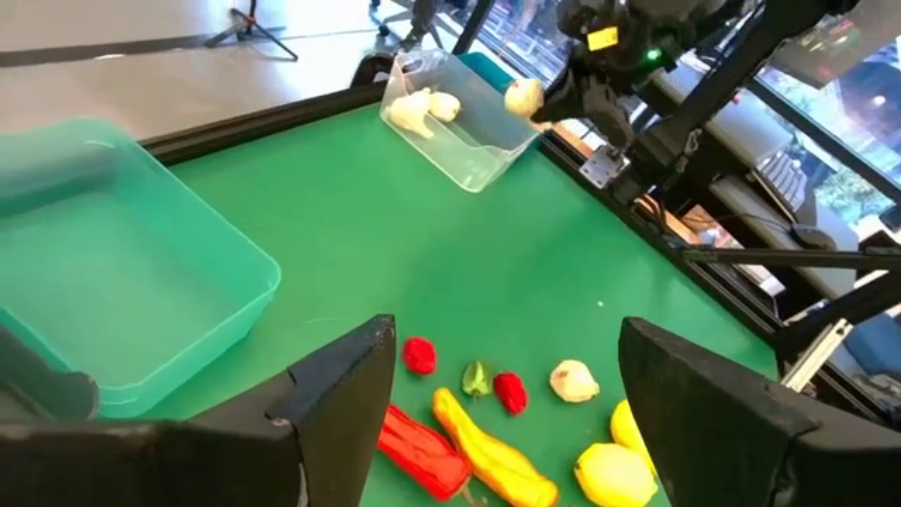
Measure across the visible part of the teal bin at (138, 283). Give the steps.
Actual size ≈ 14.0 cm
Opposite edges: (28, 346), (174, 176)
Size in the image = √((174 − 28)² + (346 − 176)²) = 224 px
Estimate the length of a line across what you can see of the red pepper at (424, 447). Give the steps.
Actual size ≈ 3.5 cm
Opposite edges: (404, 471), (437, 433)
Size in the image = √((437 − 404)² + (471 − 433)²) = 50 px
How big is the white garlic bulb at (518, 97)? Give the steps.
Actual size ≈ 4.2 cm
Opposite edges: (504, 97), (542, 97)
Size in the image = 542 − 504 = 38 px
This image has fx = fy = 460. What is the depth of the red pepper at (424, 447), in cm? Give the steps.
Distance from the camera = focal length × actual size ÷ size in the image = 460 × 3.5 ÷ 50 = 32.2 cm
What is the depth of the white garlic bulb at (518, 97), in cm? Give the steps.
Distance from the camera = focal length × actual size ÷ size in the image = 460 × 4.2 ÷ 38 = 50.8 cm
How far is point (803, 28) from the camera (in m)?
0.552
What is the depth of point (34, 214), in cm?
32.2
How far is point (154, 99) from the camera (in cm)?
166.4
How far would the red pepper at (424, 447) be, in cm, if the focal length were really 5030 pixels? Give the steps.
Distance from the camera = focal length × actual size ÷ size in the image = 5030 × 3.5 ÷ 50 = 352.1 cm
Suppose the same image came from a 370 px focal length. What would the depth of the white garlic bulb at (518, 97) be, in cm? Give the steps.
Distance from the camera = focal length × actual size ÷ size in the image = 370 × 4.2 ÷ 38 = 40.9 cm
